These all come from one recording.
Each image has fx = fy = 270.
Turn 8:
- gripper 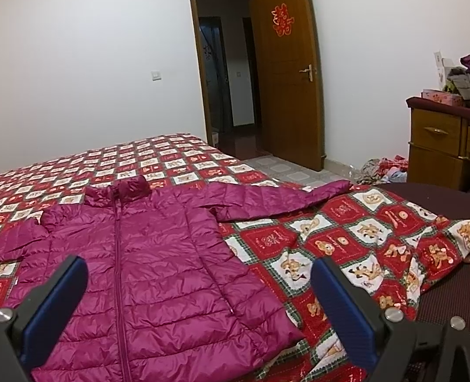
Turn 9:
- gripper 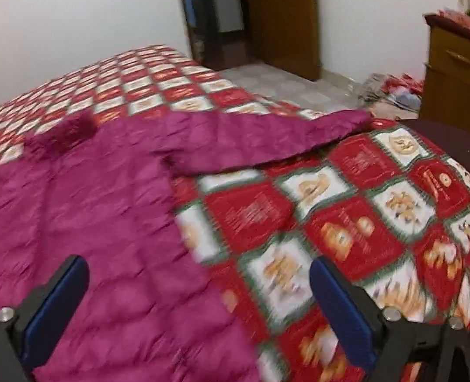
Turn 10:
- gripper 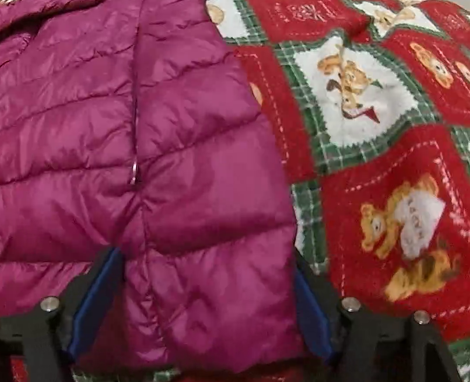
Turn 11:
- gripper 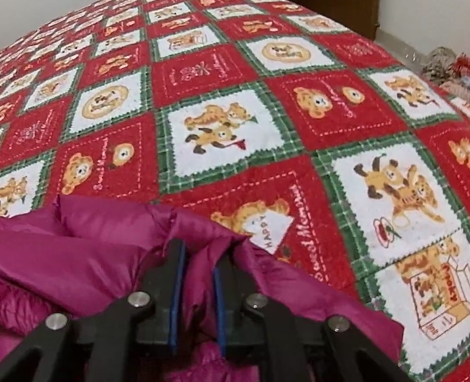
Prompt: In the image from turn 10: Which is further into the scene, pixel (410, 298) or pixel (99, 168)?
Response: pixel (99, 168)

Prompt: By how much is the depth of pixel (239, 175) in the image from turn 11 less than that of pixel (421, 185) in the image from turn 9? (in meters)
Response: 0.13

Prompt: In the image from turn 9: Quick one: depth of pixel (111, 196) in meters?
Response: 0.32

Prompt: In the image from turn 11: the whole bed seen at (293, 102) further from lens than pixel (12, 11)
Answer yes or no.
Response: no

